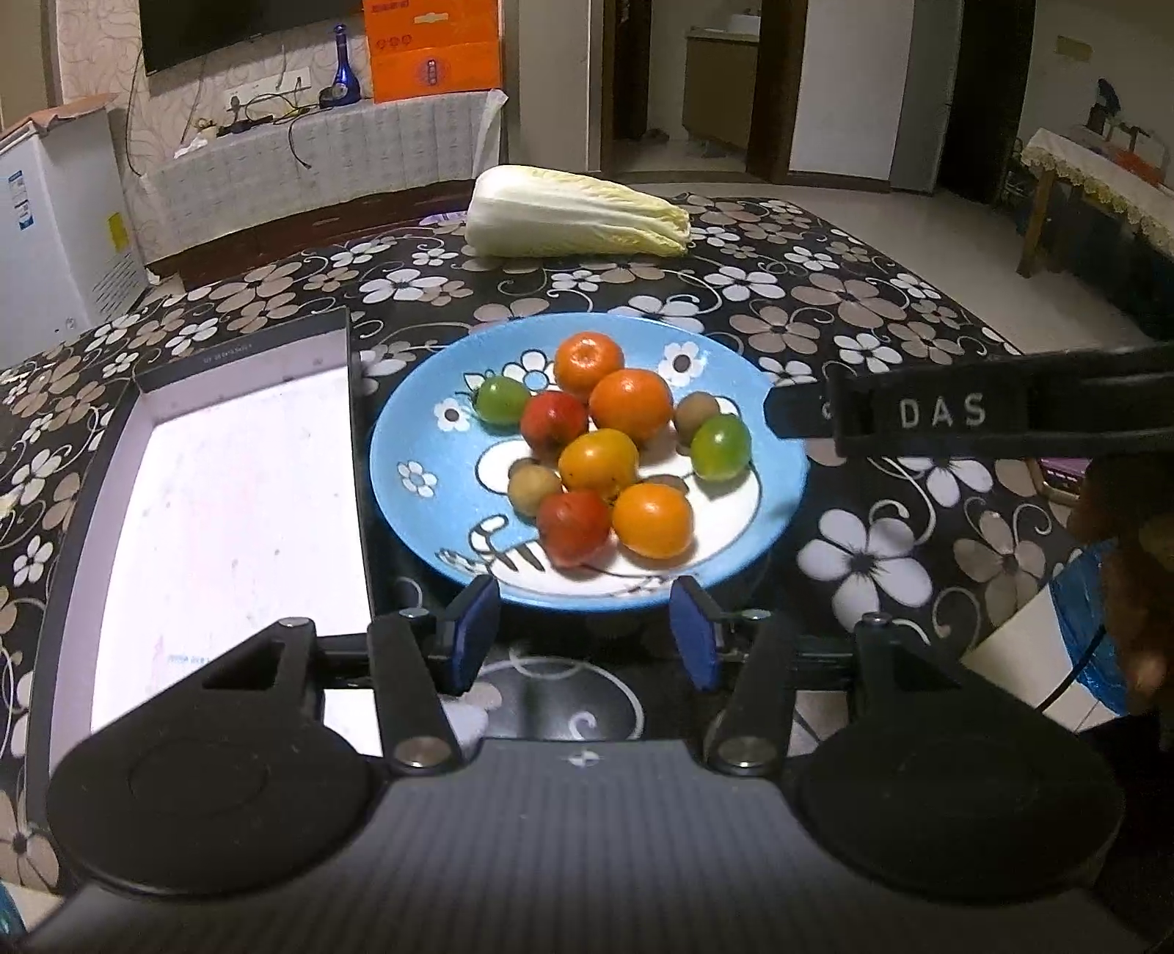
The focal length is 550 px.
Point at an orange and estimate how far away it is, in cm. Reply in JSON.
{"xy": [654, 514], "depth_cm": 22.0}
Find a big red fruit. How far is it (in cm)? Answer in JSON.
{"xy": [552, 419], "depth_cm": 26.2}
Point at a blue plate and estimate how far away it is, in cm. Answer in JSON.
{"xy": [438, 468], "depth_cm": 26.9}
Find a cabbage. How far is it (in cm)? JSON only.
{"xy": [523, 210], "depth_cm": 43.2}
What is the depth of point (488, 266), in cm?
47.1
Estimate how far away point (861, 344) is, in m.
0.386
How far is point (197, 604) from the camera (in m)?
0.209
